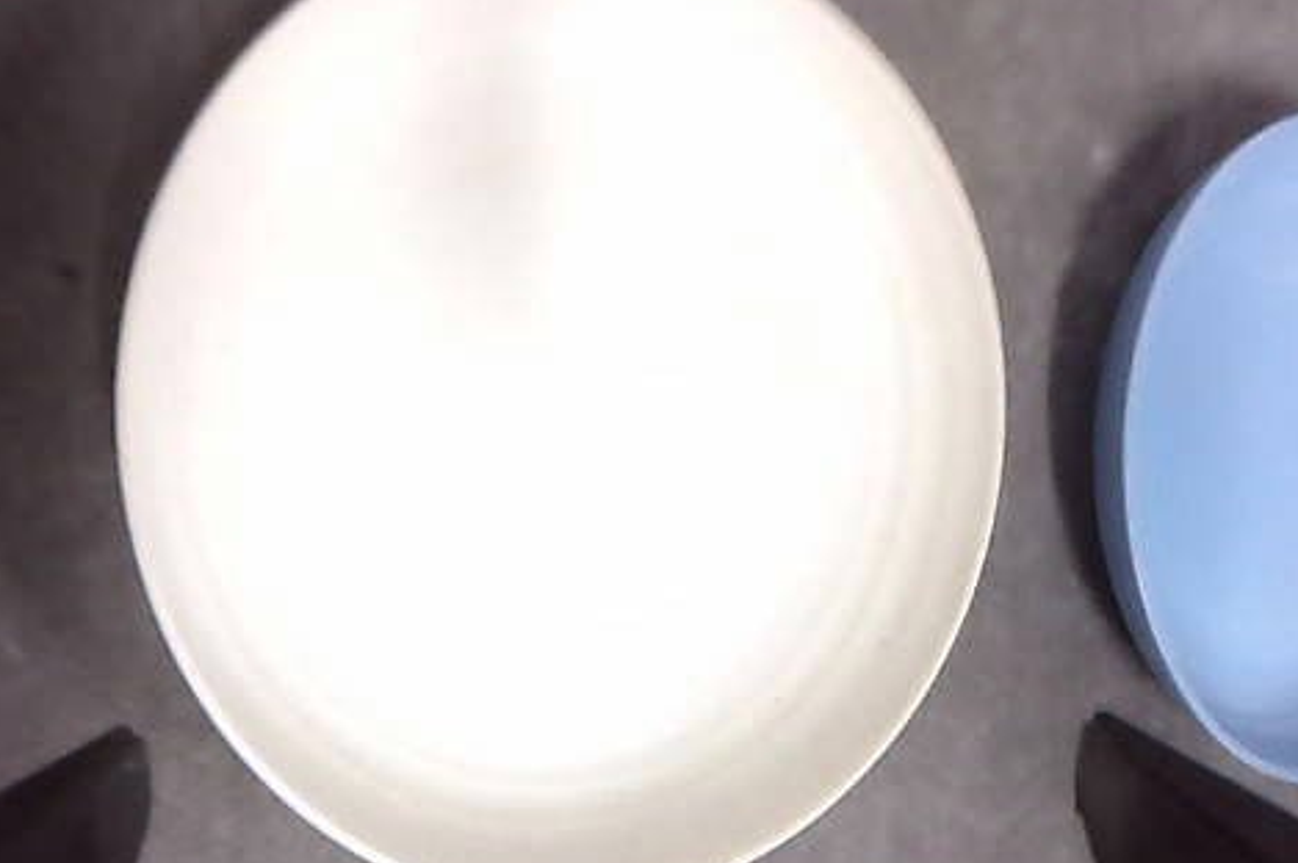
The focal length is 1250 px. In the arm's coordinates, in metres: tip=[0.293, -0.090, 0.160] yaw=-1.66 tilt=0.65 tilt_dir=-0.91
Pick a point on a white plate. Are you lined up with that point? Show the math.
White plate: at (563, 369)
Going straight down, the gripper lands at: (287, 652)
Error right in the picture ≈ 0.062 m
Error up in the picture ≈ 0.059 m
Picture right, in the arm's axes = (cos(yaw), sin(yaw)) = (cos(-1.66), sin(-1.66)) = (-0.089, -0.996)
Picture up, in the arm's axes = (-sin(yaw), cos(yaw)) = (0.996, -0.089)
Move = error right × picture right + error up × picture up = 0.062 × (-0.089, -0.996) + 0.059 × (0.996, -0.089) = (0.053, -0.067) m
New position = tip + move = (0.293, -0.090) + (0.053, -0.067) = (0.346, -0.157) m
Length of the move = √(0.053² + (-0.067)²) = 0.085 m
Lined up (within 0.02 m)? 0.085 ≥ 0.02, so no
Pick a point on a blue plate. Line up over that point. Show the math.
Blue plate: at (1291, 419)
Going straight down, the gripper lands at: (287, 652)
Error right in the picture ≈ 0.309 m
Error up in the picture ≈ 0.057 m
Picture right, in the arm's axes = (cos(yaw), sin(yaw)) = (cos(-1.66), sin(-1.66)) = (-0.089, -0.996)
Picture up, in the arm's axes = (-sin(yaw), cos(yaw)) = (0.996, -0.089)
Move = error right × picture right + error up × picture up = 0.309 × (-0.089, -0.996) + 0.057 × (0.996, -0.089) = (0.029, -0.313) m
New position = tip + move = (0.293, -0.090) + (0.029, -0.313) = (0.322, -0.403) m
Length of the move = √(0.029² + (-0.313)²) = 0.314 m
Lined up already (within 0.02 m)? 0.314 ≥ 0.02, so no
